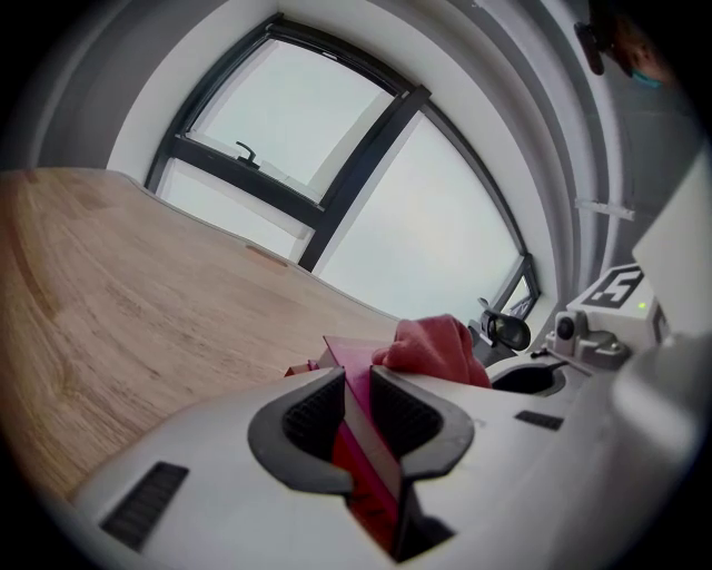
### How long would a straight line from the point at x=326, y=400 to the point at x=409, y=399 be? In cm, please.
5 cm

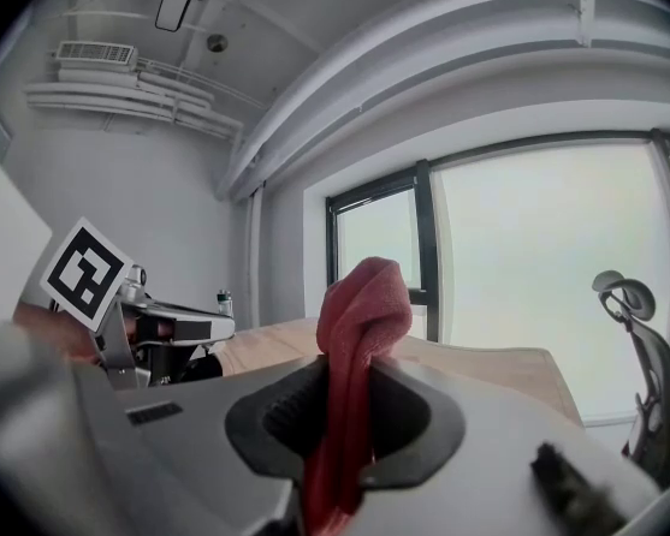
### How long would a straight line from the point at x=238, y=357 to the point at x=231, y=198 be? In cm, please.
206 cm

